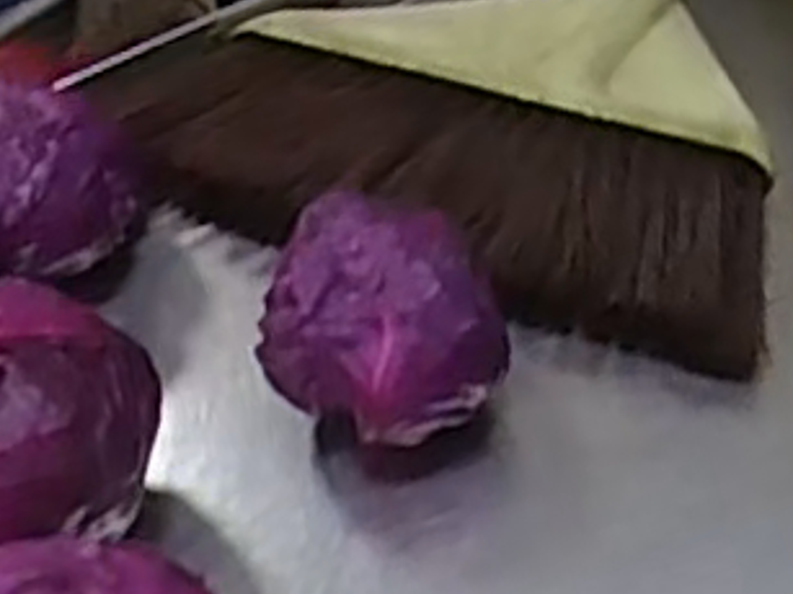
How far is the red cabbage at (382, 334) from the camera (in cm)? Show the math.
Edge pixels: (382, 199), (382, 446)
Actual size ≈ 9.7 cm
Size in pixels = 446 − 199 = 247 px
Focal length ≈ 1510 px
Distance = focal length × actual size ÷ size in pixels = 1510 × 9.7 ÷ 247 = 59.3 cm
